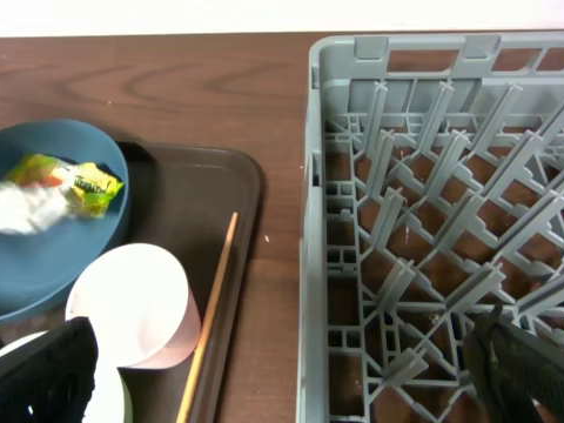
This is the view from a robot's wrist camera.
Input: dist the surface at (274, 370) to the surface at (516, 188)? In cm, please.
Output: Close to 27.1 centimetres.
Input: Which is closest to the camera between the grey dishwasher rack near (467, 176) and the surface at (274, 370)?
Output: The surface at (274, 370) is in front.
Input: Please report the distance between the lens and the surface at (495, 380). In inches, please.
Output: Somewhere near 3.1 inches.
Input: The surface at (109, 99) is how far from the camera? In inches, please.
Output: Maybe 17.9 inches.
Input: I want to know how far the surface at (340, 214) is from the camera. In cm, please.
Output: Around 33.8 centimetres.
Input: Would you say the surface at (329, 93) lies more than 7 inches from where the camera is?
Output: Yes
